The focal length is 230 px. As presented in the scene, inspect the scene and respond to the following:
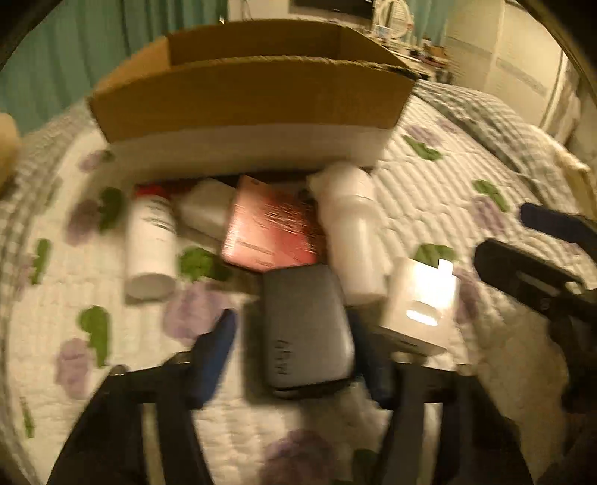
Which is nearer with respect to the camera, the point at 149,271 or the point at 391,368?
the point at 391,368

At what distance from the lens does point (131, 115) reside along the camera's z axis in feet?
0.308

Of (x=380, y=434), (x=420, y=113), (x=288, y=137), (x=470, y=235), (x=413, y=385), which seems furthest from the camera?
(x=420, y=113)

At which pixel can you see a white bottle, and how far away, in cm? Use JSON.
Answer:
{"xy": [351, 231], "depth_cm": 13.6}

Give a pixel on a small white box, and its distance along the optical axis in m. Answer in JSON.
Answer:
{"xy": [418, 302], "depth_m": 0.116}

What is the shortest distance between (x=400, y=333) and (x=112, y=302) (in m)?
0.177

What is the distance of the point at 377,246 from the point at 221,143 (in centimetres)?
11.9

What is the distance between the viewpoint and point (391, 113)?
0.125m

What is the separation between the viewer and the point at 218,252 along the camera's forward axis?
14.9 centimetres

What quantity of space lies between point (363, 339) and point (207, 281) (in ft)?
0.317

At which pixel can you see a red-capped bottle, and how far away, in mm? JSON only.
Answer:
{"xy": [151, 243], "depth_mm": 118}

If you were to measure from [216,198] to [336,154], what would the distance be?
0.092 metres

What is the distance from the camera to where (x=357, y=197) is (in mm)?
140

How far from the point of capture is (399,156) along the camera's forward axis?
0.650ft

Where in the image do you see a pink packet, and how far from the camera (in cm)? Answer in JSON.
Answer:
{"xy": [265, 228], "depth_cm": 13.9}

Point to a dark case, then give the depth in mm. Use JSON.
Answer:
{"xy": [306, 332], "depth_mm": 98}

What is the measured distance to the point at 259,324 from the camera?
0.124 metres

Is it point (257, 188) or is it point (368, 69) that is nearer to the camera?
point (368, 69)

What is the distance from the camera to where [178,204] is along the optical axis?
149 millimetres

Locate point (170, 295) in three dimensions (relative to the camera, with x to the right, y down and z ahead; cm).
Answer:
(-7.3, 2.5, 12.6)

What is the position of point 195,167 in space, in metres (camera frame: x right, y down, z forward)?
(-0.067, -0.063, 0.146)

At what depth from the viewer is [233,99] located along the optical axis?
10.4 cm
